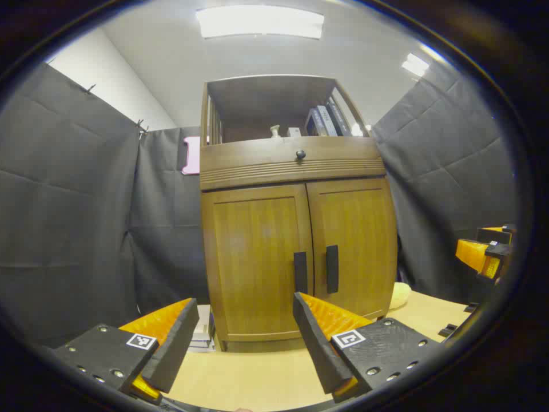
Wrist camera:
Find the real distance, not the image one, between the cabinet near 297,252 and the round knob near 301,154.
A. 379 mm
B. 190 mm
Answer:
B
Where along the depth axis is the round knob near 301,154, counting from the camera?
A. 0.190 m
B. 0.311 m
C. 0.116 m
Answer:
B
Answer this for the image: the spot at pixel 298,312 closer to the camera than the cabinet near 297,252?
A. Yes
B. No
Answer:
A
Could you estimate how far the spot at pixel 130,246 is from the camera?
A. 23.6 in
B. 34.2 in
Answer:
A
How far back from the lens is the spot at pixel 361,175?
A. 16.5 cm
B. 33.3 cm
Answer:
B
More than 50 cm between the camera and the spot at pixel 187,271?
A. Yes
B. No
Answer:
A
